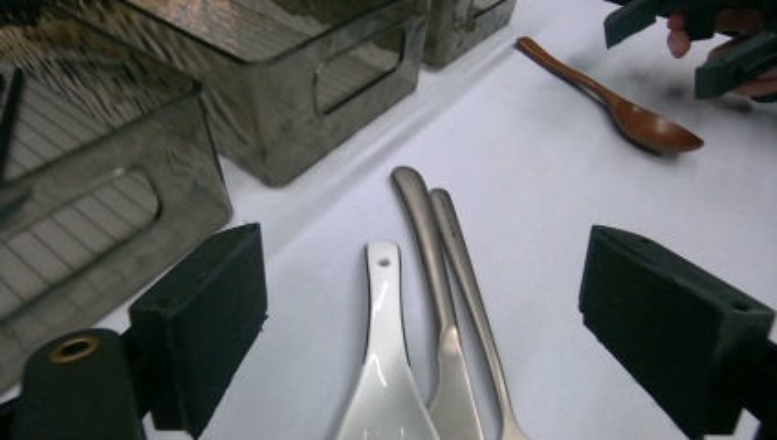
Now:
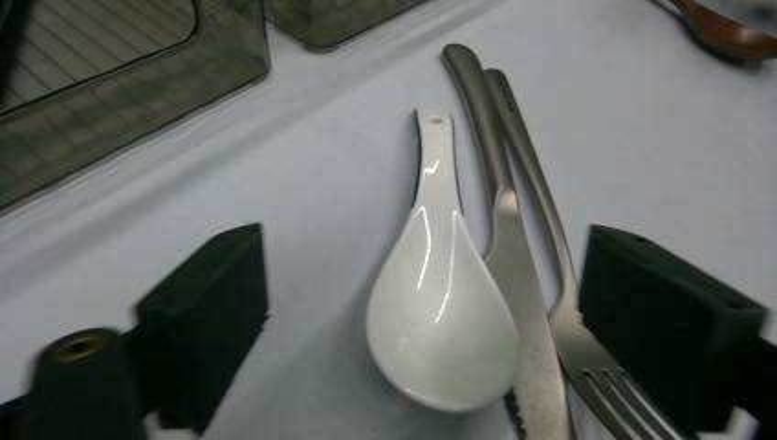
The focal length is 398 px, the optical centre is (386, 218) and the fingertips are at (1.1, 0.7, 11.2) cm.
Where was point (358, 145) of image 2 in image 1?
[315, 289]
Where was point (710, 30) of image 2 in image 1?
[631, 122]
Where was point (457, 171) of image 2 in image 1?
[403, 316]
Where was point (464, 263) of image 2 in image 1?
[411, 416]
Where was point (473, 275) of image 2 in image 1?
[419, 430]
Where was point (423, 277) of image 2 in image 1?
[375, 438]
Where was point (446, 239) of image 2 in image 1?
[394, 392]
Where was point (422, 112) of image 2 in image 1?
[371, 253]
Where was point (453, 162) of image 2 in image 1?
[400, 306]
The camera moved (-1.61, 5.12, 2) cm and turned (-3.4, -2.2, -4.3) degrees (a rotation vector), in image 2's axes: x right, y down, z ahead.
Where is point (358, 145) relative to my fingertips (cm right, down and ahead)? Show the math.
In image 1: (315, 289)
Lens distortion: small
With the camera's turn undone = (315, 289) rotated by (3.4, 2.2, 4.3) degrees = (327, 260)
Parallax in y = 260 − 145 = 115 px
Pixels from centre = 260 − 218 = 42 px
Depth = (focal length × move down − pixels from centre × move ahead) ÷ parallax = (398 × 5.12 − 42 × 2) ÷ 115 = (2037.76 − 84) ÷ 115 = 1953.76 ÷ 115 = 17.0 cm
Right of the camera = (x − centre x) × depth ÷ focal length = (358 − 386) × 17.0 ÷ 398 = -1.2 cm
Down from the camera = (y − centre y) × depth ÷ focal length = (145 − 218) × 17.0 ÷ 398 = -3.1 cm
From the fingertips = (right, down, depth) − fingertips = (-1.2, -3.1, 17.0) − (1.1, 0.7, 11.2) = (-2.3, -3.8, 5.8) cm
Between the fingers? no
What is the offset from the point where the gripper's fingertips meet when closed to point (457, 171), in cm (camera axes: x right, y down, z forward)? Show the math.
In image 1: (403, 316)
Lens distortion: small
With the camera's turn undone = (403, 316) rotated by (3.4, 2.2, 4.3) degrees = (412, 293)
Parallax in y = 293 − 171 = 122 px
Pixels from centre = 293 − 218 = 75 px
Depth = (focal length × move down − pixels from centre × move ahead) ÷ parallax = (398 × 5.12 − 75 × 2) ÷ 122 = (2037.76 − 150) ÷ 122 = 1887.76 ÷ 122 = 15.5 cm
Right of the camera = (x − centre x) × depth ÷ focal length = (457 − 386) × 15.5 ÷ 398 = 2.8 cm
Down from the camera = (y − centre y) × depth ÷ focal length = (171 − 218) × 15.5 ÷ 398 = -1.8 cm
From the fingertips = (right, down, depth) − fingertips = (2.8, -1.8, 15.5) − (1.1, 0.7, 11.2) = (1.7, -2.5, 4.3) cm
Between the fingers? no
